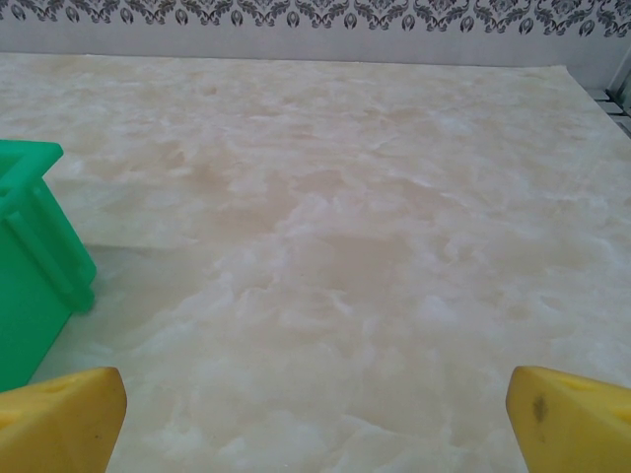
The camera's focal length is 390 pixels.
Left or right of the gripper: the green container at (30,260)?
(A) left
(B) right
(A) left
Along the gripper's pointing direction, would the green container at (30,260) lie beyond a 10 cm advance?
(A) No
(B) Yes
(A) No
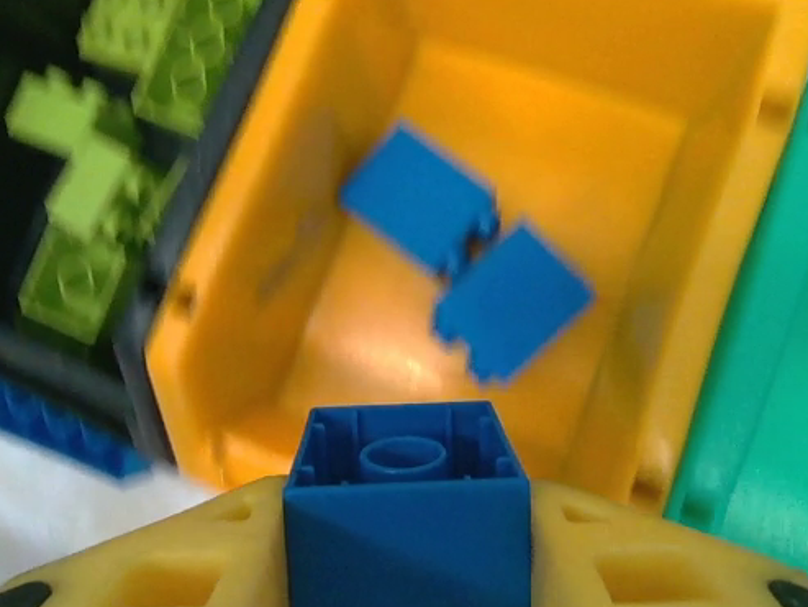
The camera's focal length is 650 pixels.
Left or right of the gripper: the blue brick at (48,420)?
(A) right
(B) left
(B) left
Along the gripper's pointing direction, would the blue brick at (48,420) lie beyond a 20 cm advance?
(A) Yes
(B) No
(B) No
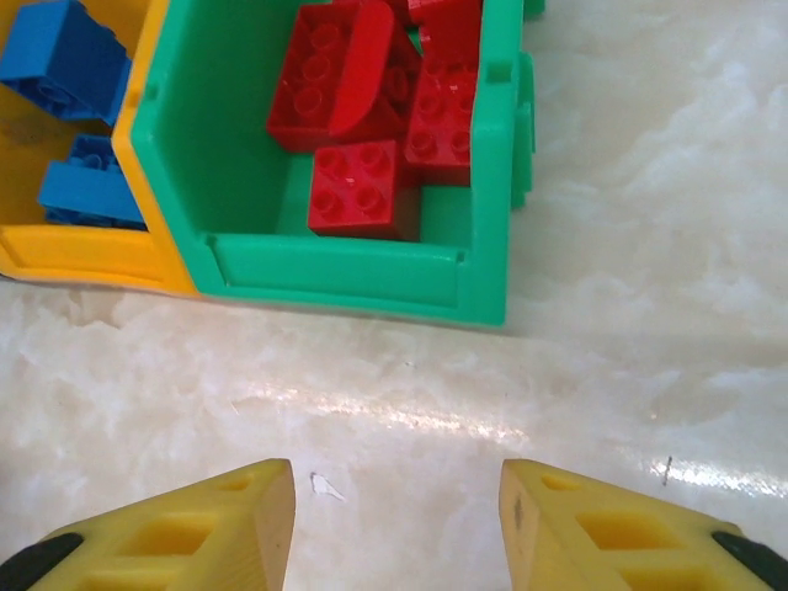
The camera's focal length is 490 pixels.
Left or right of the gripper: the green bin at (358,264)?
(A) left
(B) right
(A) left
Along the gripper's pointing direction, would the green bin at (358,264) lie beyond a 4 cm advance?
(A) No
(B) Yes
(B) Yes
